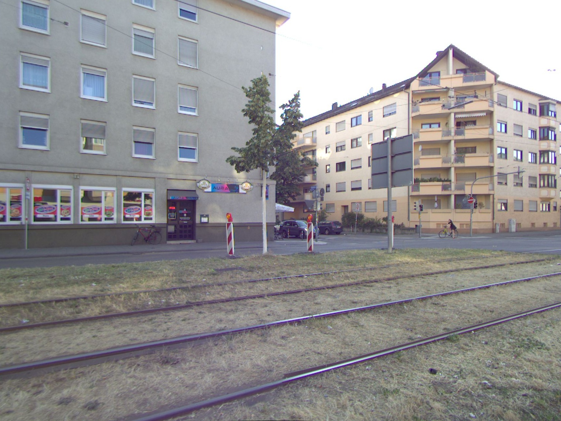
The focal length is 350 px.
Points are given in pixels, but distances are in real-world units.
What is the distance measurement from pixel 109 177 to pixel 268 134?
12150mm

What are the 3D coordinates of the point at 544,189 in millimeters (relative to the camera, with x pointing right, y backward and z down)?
(31904, -42473, -2410)

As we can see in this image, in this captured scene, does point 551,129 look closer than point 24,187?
No

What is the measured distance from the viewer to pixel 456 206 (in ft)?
120

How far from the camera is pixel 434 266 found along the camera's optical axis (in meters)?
9.52

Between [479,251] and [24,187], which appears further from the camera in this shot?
[24,187]

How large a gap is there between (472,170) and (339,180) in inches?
649

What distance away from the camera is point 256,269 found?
28.7ft

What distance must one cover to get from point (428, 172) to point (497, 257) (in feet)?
97.0

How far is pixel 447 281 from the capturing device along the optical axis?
25.1 ft

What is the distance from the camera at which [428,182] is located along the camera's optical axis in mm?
37151

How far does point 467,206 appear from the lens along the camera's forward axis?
3188 centimetres

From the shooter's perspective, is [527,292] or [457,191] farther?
[457,191]

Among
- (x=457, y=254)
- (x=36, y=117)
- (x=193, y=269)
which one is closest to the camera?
(x=193, y=269)

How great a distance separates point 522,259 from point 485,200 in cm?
3008

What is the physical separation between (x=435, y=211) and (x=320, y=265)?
31.3m

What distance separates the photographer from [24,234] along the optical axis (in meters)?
15.8

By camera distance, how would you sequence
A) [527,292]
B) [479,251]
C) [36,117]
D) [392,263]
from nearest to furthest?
[527,292]
[392,263]
[479,251]
[36,117]

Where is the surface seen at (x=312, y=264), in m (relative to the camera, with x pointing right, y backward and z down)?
(0.89, -9.71, 1.46)

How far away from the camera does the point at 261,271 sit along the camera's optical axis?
341 inches

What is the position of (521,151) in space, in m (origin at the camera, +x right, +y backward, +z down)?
(28.31, -41.23, -6.65)

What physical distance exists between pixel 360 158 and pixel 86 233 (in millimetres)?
35432

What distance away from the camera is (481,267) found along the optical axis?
30.9ft
